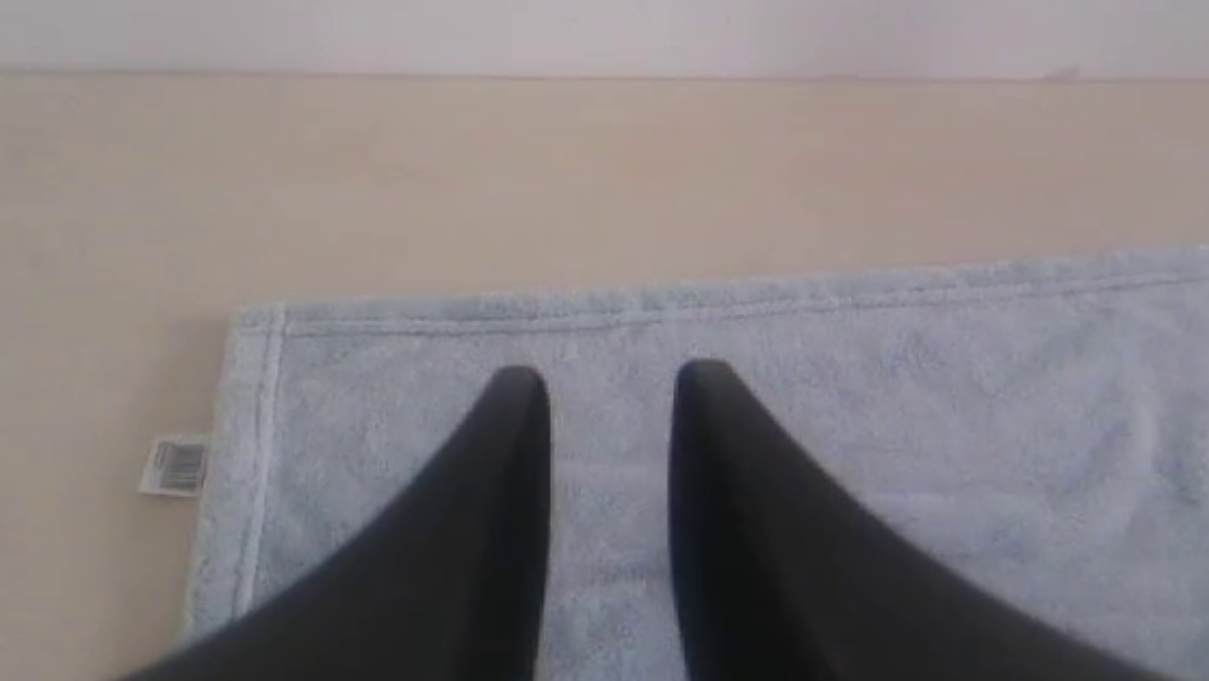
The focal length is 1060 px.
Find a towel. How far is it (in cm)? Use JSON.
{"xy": [1080, 428], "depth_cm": 43.6}
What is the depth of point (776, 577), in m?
0.07
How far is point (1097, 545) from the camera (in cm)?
39.5
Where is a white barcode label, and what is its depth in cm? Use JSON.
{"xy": [174, 471], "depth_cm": 40.2}
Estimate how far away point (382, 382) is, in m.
0.44
